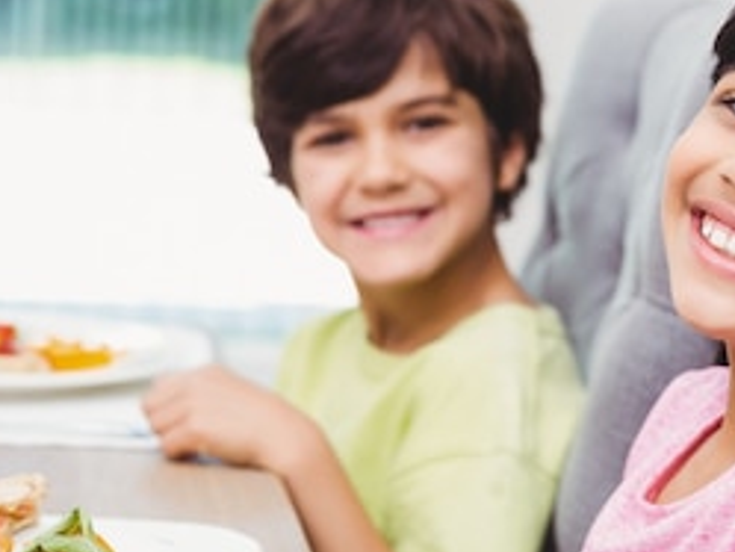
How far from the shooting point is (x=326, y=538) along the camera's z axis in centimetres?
164

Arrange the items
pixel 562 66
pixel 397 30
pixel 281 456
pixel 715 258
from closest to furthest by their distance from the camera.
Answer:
pixel 715 258 → pixel 281 456 → pixel 397 30 → pixel 562 66

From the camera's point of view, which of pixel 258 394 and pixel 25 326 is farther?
pixel 25 326

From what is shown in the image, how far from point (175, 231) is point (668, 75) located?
1.66 m

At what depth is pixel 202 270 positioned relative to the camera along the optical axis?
3385 millimetres

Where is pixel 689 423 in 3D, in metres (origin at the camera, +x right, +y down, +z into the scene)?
(0.21, 0.10, 1.50)

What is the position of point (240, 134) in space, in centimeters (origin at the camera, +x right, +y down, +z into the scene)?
(-19, -21, 343)

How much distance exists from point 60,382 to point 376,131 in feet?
1.14

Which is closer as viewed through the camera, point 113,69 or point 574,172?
point 574,172

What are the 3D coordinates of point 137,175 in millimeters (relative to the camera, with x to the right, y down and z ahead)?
(-344, -151, 3409)

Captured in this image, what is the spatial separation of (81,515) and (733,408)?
0.42m

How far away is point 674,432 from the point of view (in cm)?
151

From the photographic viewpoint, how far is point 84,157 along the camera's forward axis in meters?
3.40

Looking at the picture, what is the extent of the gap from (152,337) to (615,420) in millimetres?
556

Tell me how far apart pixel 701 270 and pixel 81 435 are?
568mm

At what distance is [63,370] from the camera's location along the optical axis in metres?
1.89

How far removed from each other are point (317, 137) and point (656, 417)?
549 millimetres

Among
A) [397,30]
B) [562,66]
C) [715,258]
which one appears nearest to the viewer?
[715,258]

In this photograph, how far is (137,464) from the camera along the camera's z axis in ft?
5.38

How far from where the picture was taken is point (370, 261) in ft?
6.32

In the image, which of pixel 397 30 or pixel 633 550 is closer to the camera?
pixel 633 550

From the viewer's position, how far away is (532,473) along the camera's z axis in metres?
1.73

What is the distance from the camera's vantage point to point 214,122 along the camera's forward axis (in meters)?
3.41
